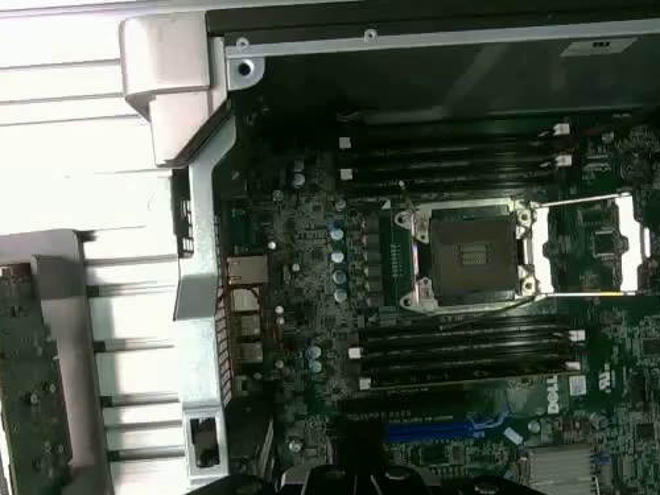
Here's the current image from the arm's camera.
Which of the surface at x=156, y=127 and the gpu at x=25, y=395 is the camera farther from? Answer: gpu at x=25, y=395
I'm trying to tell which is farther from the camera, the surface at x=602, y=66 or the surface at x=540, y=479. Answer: surface at x=540, y=479
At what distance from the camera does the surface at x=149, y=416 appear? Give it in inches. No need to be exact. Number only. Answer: 14
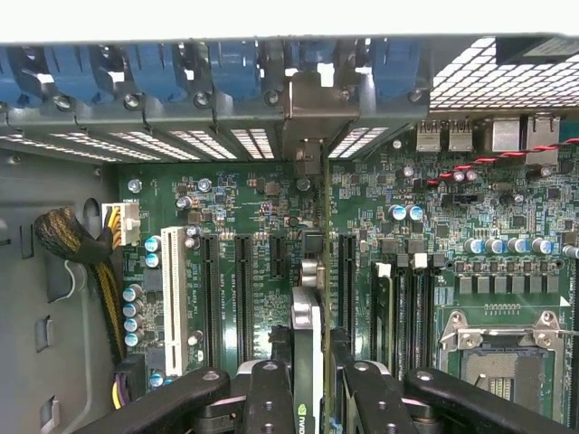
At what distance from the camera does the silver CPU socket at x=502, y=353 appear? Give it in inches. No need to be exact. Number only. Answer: 8
